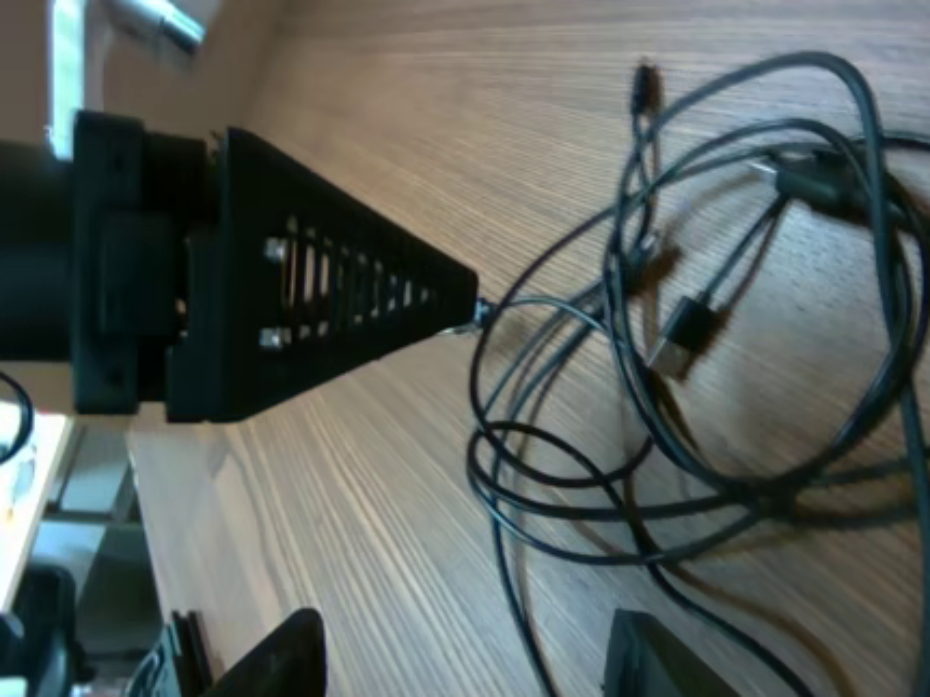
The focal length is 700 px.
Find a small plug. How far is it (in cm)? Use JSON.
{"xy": [691, 326], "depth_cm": 24.8}
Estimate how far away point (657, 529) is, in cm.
24.6
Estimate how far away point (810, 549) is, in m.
0.20
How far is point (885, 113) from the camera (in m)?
0.21
